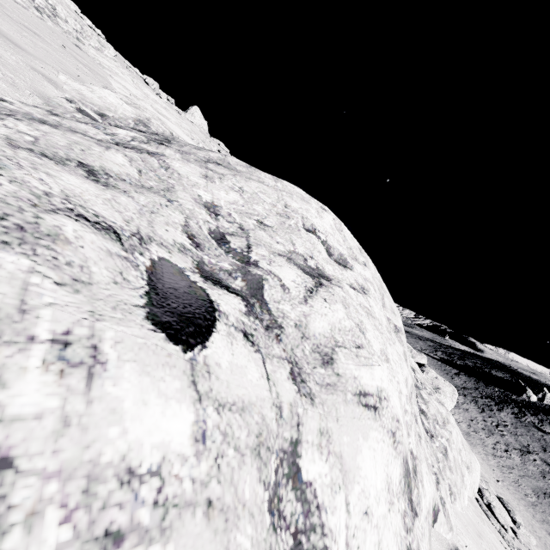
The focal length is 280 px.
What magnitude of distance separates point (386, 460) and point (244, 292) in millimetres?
2429

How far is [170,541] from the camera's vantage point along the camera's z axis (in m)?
1.25

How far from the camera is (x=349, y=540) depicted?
227 centimetres

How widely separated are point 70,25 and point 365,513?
19096mm

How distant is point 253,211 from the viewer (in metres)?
4.56

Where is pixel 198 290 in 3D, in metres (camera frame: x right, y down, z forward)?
(-0.70, 0.14, 2.52)

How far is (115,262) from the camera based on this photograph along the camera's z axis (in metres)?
2.00

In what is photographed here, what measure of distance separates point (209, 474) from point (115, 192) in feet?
8.36

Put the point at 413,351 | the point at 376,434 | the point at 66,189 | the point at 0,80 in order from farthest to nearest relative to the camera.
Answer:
1. the point at 413,351
2. the point at 0,80
3. the point at 376,434
4. the point at 66,189

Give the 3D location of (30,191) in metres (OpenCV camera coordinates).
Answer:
(-1.64, -0.56, 1.85)

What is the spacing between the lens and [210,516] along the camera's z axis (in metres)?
1.46

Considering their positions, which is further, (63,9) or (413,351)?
(413,351)

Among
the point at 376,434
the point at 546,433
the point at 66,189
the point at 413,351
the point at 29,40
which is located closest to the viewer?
the point at 66,189

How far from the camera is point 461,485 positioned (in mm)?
7164

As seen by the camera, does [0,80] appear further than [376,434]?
Yes

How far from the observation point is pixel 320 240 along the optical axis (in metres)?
5.15

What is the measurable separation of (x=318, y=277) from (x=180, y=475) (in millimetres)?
3204

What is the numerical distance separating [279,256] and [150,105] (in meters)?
11.0

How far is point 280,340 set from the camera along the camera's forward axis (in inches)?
116

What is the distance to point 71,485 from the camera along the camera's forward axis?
42.8 inches

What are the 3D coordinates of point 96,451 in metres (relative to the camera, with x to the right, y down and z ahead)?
(-0.78, 0.77, 1.21)

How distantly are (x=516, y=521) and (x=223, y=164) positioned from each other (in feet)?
68.3

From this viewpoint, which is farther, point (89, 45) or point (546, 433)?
point (546, 433)
